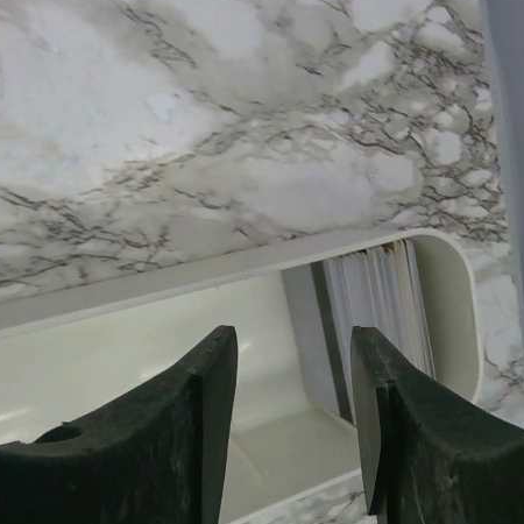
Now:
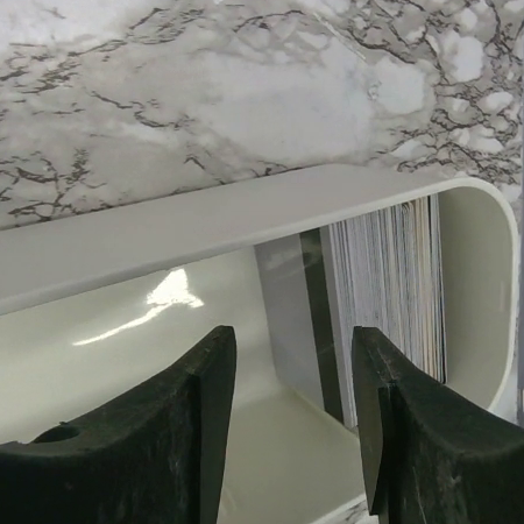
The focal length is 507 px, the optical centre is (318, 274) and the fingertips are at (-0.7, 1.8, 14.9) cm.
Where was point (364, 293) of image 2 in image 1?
[361, 316]
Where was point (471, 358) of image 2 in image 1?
[451, 369]
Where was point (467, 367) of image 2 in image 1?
[450, 376]
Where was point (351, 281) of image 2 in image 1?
[349, 305]
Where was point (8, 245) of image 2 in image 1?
[113, 285]
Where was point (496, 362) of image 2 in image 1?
[472, 373]
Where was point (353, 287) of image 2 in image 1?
[351, 310]
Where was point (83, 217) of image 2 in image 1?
[163, 269]
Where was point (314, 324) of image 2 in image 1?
[327, 342]
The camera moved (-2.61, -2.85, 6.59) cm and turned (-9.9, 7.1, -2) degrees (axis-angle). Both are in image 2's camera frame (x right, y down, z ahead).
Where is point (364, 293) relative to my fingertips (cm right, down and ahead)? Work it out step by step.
In image 1: (361, 316)
Lens distortion: small
With the camera's turn undone = (361, 316) rotated by (9.9, -7.1, 2) degrees = (298, 228)
Parallax in x = 298 - 364 = -66 px
Pixels from centre = 298 - 318 = -20 px
Depth = (focal length × move right - pixels from centre × move ahead) / parallax = (507 × (-2.61) - (-20) × 6.59) / (-66) = (-1323.27 - (-131.8)) / (-66) = -1191.47 / (-66) = 18.1 cm
Right of the camera = (x - centre x) × depth / focal length = (364 - 318) × 18.1 / 507 = 1.6 cm
Down from the camera = (y - centre y) × depth / focal length = (293 - 274) × 18.1 / 507 = 0.7 cm
From the fingertips = (right, down, depth) - fingertips = (1.6, 0.7, 18.1) - (-0.7, 1.8, 14.9) = (2.3, -1.1, 3.2) cm
If I closed now, would that point be between the fingertips? no
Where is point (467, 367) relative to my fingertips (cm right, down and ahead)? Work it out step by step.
In image 1: (450, 376)
Lens distortion: small
With the camera's turn undone = (450, 376) rotated by (9.9, -7.1, 2) degrees = (381, 289)
Parallax in x = 381 - 467 = -86 px
Pixels from centre = 381 - 318 = 63 px
Depth = (focal length × move right - pixels from centre × move ahead) / parallax = (507 × (-2.61) - 63 × 6.59) / (-86) = (-1323.27 - 415.17) / (-86) = -1738.44 / (-86) = 20.2 cm
Right of the camera = (x - centre x) × depth / focal length = (467 - 318) × 20.2 / 507 = 5.9 cm
Down from the camera = (y - centre y) × depth / focal length = (367 - 274) × 20.2 / 507 = 3.7 cm
From the fingertips = (right, down, depth) - fingertips = (5.9, 3.7, 20.2) - (-0.7, 1.8, 14.9) = (6.6, 1.9, 5.3) cm
If I closed now, would that point be between the fingertips? no
